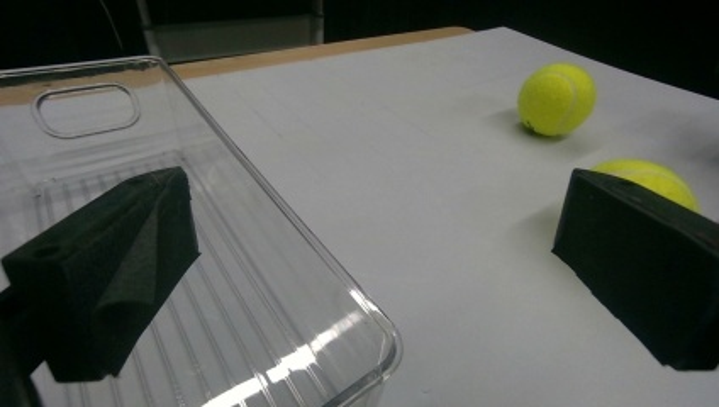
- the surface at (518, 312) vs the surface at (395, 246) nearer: surface at (518, 312)
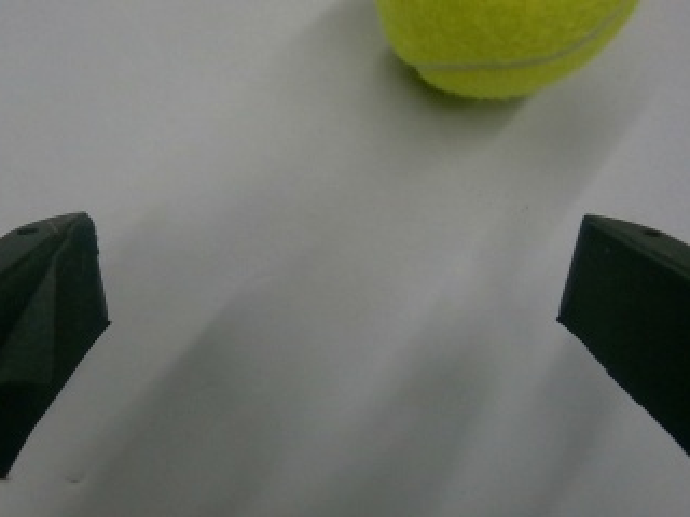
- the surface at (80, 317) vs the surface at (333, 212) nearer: surface at (80, 317)
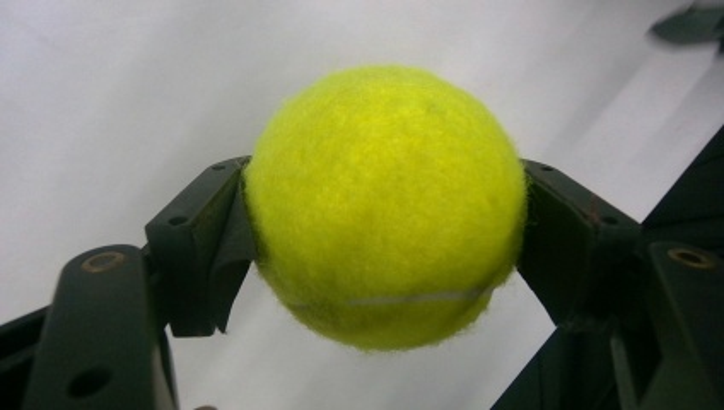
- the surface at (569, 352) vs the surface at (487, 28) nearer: surface at (487, 28)
